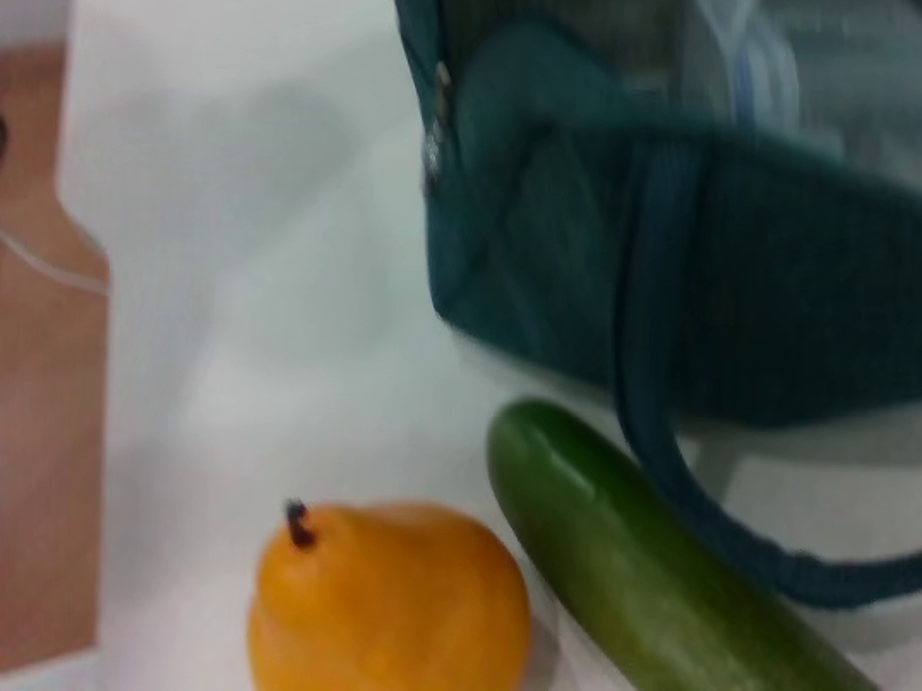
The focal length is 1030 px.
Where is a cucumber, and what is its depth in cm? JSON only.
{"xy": [682, 626], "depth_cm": 27.9}
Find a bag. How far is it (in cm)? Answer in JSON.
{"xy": [664, 254], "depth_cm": 25.3}
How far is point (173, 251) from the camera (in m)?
0.437
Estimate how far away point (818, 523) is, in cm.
35.0
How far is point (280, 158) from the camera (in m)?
0.476
